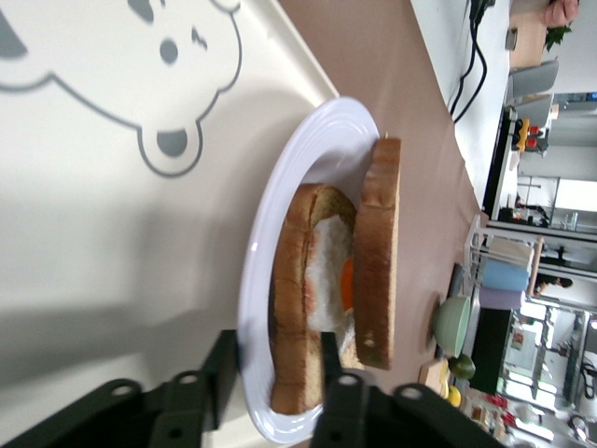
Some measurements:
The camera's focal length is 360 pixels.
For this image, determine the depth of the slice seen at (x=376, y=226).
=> 19 centimetres.
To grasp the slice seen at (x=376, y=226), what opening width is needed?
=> 2 centimetres.
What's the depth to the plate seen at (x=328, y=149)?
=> 21 centimetres.
